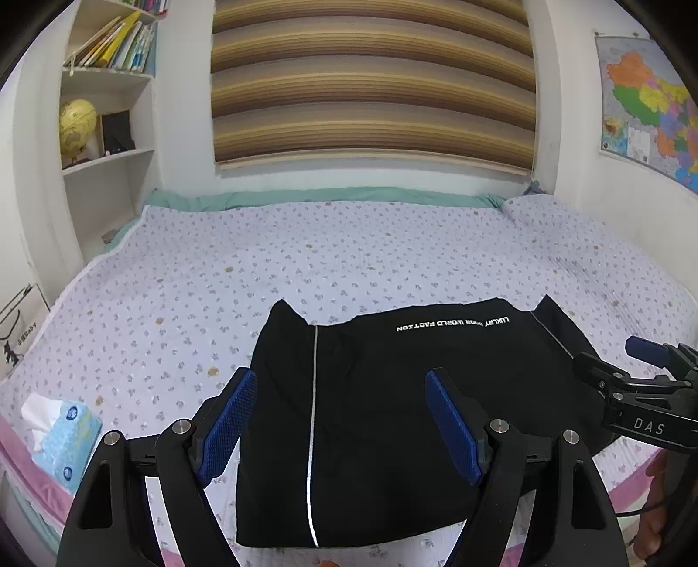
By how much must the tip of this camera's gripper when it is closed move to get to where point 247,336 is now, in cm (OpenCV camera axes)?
(-20.5, 5.1, 41.5)

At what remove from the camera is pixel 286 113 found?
0.908m

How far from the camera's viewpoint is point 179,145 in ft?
3.227

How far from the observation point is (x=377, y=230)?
0.895 meters

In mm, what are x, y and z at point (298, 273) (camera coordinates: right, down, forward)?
(-123, -61, 727)

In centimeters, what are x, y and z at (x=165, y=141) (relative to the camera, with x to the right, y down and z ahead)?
(-89.9, -78.1, 97.3)

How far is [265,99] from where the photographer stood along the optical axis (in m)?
0.871

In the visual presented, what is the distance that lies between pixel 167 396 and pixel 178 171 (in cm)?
114.2

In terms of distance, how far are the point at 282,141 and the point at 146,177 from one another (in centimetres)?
84.5

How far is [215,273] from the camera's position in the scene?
0.728 m

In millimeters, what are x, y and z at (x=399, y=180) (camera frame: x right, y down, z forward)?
(241, -490, 1052)

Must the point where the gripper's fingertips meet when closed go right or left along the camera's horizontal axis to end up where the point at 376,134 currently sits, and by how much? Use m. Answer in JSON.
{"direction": "right", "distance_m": 0.136}

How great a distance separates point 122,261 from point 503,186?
166.6cm

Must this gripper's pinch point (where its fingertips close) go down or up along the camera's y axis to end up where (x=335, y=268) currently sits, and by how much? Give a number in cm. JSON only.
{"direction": "up", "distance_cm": 11.3}

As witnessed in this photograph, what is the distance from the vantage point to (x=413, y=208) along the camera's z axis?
3.292 ft

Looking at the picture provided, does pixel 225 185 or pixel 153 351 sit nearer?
pixel 153 351

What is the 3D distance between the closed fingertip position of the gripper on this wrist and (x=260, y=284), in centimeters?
60.7

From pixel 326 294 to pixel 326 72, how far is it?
92.5 centimetres

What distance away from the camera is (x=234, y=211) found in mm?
1013

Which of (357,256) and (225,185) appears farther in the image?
(225,185)

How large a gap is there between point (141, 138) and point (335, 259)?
133.7 cm

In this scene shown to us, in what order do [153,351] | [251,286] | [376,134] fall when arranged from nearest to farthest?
[153,351]
[251,286]
[376,134]

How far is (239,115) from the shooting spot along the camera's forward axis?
0.903 meters

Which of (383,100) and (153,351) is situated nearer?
(153,351)

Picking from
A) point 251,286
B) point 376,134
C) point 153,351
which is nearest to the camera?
point 153,351

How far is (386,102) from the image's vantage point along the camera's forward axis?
2.888 feet

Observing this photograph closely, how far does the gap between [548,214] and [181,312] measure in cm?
132.2
